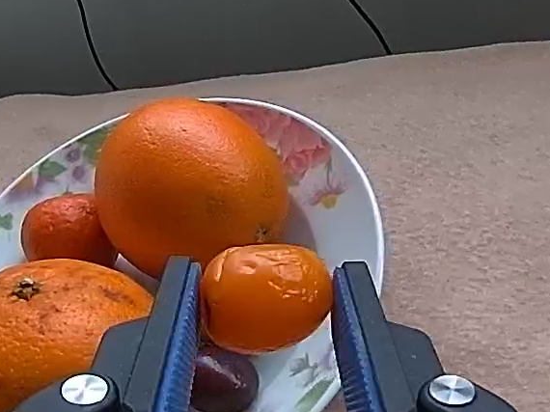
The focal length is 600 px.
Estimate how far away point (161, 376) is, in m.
0.082
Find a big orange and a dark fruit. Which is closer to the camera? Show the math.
Big orange: at (188, 181), depth ~ 18.4 cm
Dark fruit: at (226, 382), depth ~ 15.7 cm
Depths: 15.7 < 18.4
Answer: dark fruit
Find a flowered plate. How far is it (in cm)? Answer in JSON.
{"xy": [333, 211], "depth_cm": 20.4}
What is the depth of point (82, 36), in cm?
51.5
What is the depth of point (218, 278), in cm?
11.6
